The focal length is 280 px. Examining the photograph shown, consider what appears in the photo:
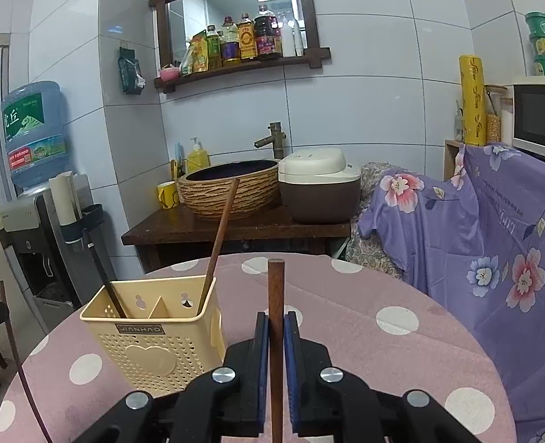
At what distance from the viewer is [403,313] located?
397 millimetres

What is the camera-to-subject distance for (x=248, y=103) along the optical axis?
114.9 centimetres

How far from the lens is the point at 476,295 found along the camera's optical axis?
651 mm

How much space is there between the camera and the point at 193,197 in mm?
888

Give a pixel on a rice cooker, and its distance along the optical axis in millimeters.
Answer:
(317, 183), 720 millimeters

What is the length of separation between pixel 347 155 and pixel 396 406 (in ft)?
3.912

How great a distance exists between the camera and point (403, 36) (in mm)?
921

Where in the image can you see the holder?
(156, 347)

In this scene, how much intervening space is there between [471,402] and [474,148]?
903mm

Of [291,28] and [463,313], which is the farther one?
[291,28]

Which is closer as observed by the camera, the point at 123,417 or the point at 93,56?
the point at 123,417

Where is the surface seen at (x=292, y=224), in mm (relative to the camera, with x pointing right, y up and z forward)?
(58, -9, 813)

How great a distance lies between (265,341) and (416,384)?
0.293 metres

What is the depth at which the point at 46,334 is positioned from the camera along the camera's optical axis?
90.3 centimetres

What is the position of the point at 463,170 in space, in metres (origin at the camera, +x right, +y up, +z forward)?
(0.700, 0.207, 0.849)

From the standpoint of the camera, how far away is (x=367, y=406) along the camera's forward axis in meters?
0.056

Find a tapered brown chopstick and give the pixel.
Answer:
(276, 411)

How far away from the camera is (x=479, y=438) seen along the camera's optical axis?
0.556 ft

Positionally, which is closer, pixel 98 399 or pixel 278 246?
pixel 98 399

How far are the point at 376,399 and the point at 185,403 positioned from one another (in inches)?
1.96

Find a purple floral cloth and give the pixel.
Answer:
(526, 274)
